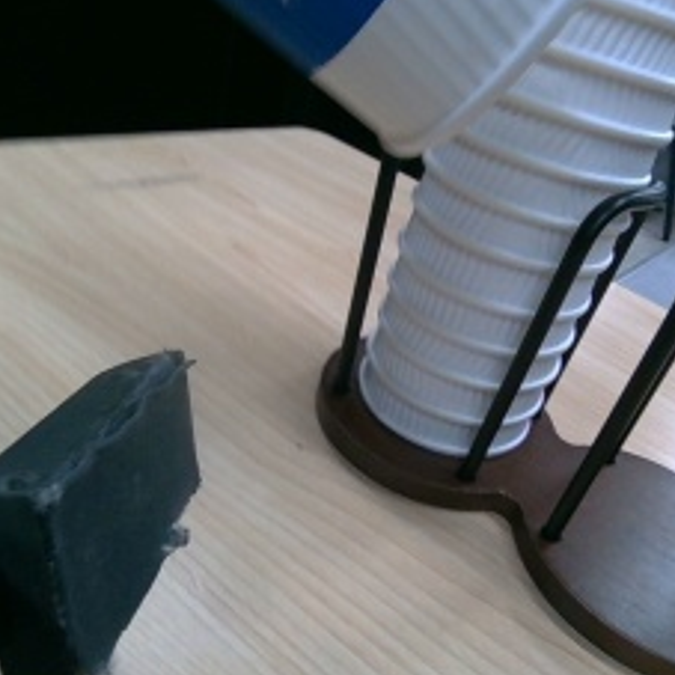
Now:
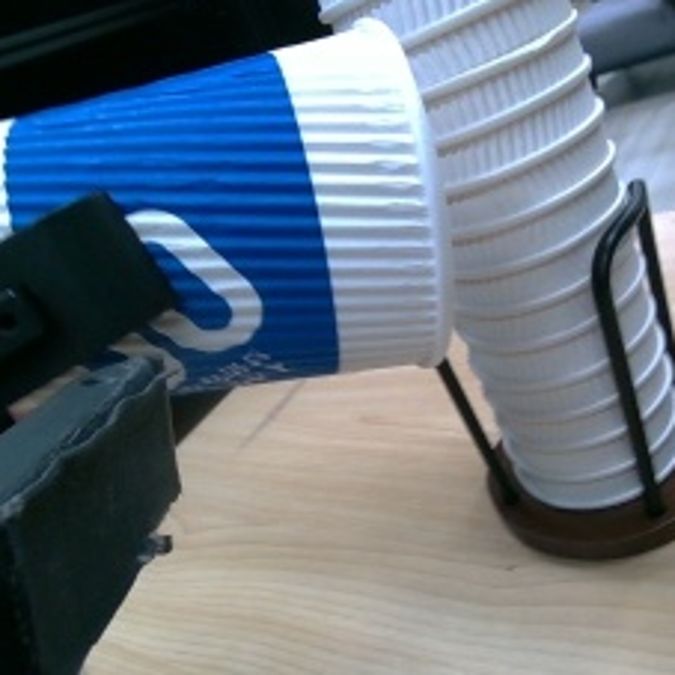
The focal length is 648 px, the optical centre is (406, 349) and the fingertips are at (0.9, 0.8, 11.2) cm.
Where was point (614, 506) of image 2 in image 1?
[430, 451]
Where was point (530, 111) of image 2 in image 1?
[660, 25]
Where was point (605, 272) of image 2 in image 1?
[595, 230]
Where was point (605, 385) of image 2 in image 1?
[511, 334]
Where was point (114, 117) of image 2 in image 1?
out of view
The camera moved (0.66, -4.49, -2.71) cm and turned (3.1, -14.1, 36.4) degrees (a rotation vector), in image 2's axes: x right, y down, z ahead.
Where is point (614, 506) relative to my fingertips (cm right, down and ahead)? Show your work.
Match in image 1: (430, 451)
Lens distortion: small
Corrected for the turn = (430, 451) rotated by (-3.1, 14.1, -36.4) degrees = (656, 404)
Disparity in y = 404 - 506 = -102 px
Pixels from centre = 404 - 349 = 55 px
Depth = (focal length * move down - pixels from centre * move ahead) / disparity = (648 * (-4.49) - 55 * (-2.71)) / (-102) = (-2909.52 - (-149.05)) / (-102) = -2760.47 / (-102) = 27.1 cm
Right of the camera = (x - centre x) * depth / focal length = (614 - 406) * 27.1 / 648 = 8.7 cm
Down from the camera = (y - centre y) * depth / focal length = (506 - 349) * 27.1 / 648 = 6.6 cm
From the fingertips = (right, down, depth) - fingertips = (8.7, 6.6, 27.1) - (0.9, 0.8, 11.2) = (7.8, 5.8, 15.9) cm
If I closed now, would that point be between the fingertips? no
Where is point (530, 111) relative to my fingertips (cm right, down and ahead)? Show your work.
Match in image 1: (660, 25)
Lens distortion: small
Corrected for the turn = (660, 25) rotated by (-3.1, 14.1, -36.4) degrees = (582, -101)
Disparity in y = -101 - 111 = -212 px
Pixels from centre = -101 - 349 = -450 px
Depth = (focal length * move down - pixels from centre * move ahead) / disparity = (648 * (-4.49) - (-450) * (-2.71)) / (-212) = (-2909.52 - 1219.5) / (-212) = -4129.02 / (-212) = 19.5 cm
Right of the camera = (x - centre x) * depth / focal length = (530 - 406) * 19.5 / 648 = 3.7 cm
Down from the camera = (y - centre y) * depth / focal length = (111 - 349) * 19.5 / 648 = -7.2 cm
From the fingertips = (right, down, depth) - fingertips = (3.7, -7.2, 19.5) - (0.9, 0.8, 11.2) = (2.8, -8.0, 8.3) cm
If I closed now, would that point be between the fingertips? no
